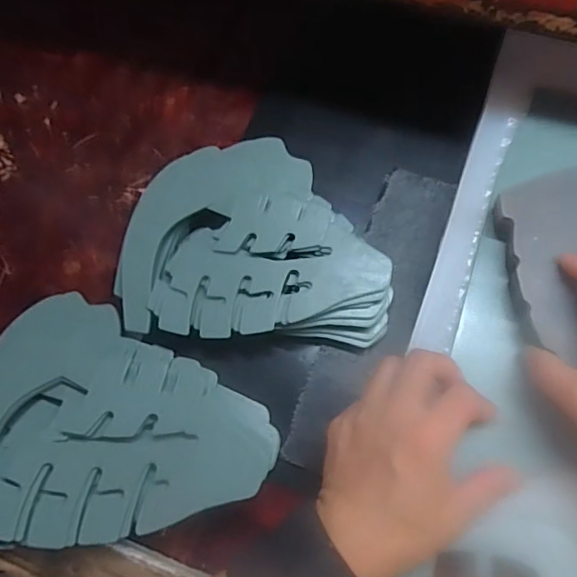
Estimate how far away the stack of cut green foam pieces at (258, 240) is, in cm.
39.9
